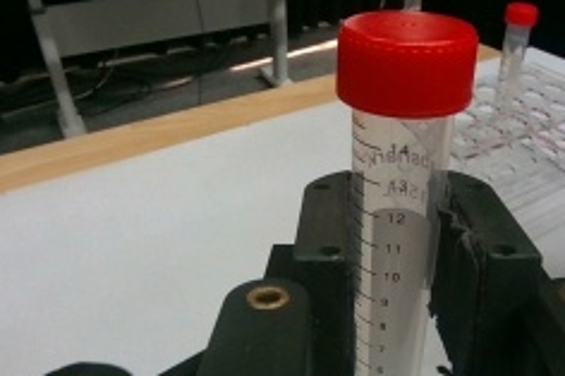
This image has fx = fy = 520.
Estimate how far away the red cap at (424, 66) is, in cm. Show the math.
Real size ≈ 1.9 cm
Edges: (339, 59), (472, 70)
Size in pixels = √((472 - 339)² + (70 - 59)²) = 133 px
Distance = focal length · real size / size in pixels = 520 · 1.9 / 133 = 7.4 cm
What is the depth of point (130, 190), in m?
0.389
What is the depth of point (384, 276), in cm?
9.0
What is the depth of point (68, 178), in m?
0.397
